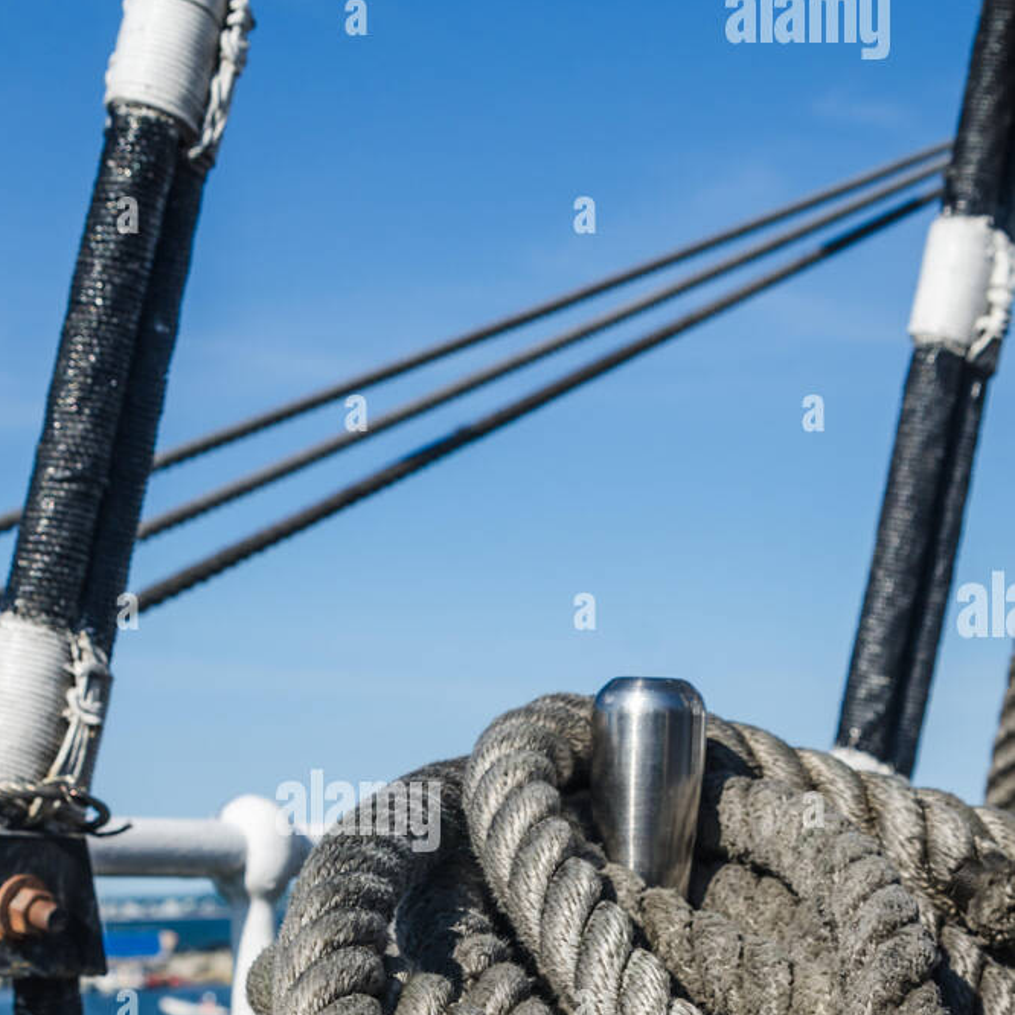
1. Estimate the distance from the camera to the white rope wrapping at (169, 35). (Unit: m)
~1.47 m.
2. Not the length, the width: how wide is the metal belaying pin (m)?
~0.04 m.
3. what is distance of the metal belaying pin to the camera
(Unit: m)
~0.98 m.
